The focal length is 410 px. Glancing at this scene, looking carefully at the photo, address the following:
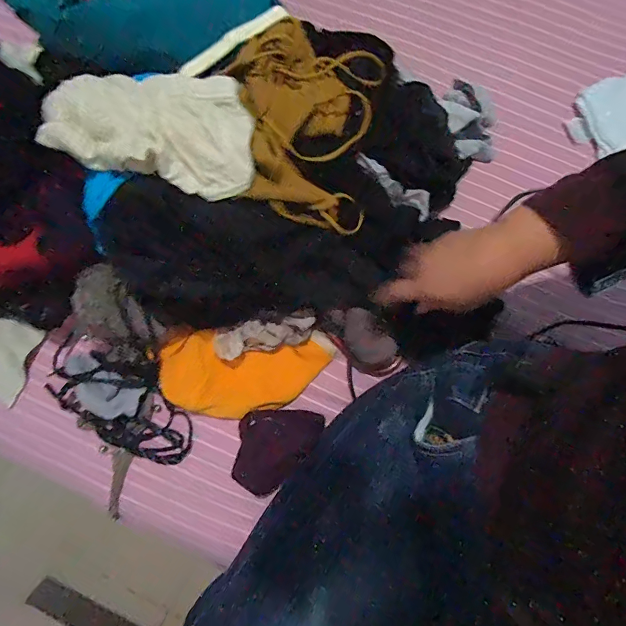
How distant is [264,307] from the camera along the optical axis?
0.497m

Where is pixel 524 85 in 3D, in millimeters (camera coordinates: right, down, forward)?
(313, -335, 599)

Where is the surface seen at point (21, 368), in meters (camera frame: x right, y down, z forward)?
(-0.377, 0.072, 0.525)

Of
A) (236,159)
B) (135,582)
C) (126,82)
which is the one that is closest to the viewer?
(236,159)

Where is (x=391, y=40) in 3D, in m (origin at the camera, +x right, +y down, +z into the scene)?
(0.118, -0.411, 0.612)

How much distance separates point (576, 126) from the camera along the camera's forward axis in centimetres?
57.8

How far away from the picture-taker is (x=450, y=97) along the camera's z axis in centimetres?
54.6

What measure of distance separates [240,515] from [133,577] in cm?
67.7

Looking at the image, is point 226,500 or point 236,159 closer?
point 236,159

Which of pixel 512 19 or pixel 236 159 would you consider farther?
pixel 512 19

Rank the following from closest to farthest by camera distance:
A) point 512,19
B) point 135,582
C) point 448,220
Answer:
point 448,220 → point 512,19 → point 135,582

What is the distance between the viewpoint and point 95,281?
45.5 centimetres

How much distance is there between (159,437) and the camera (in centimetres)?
50.9

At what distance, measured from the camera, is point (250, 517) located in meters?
0.508

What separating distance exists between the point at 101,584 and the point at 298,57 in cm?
112.7

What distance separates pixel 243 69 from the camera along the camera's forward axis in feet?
1.337

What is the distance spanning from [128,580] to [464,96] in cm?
119.7

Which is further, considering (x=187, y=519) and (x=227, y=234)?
(x=187, y=519)

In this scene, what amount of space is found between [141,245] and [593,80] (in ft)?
2.199

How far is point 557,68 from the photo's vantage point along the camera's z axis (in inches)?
23.73

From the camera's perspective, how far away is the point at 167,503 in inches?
20.12

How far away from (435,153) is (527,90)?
19.0cm

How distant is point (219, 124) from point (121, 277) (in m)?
0.207
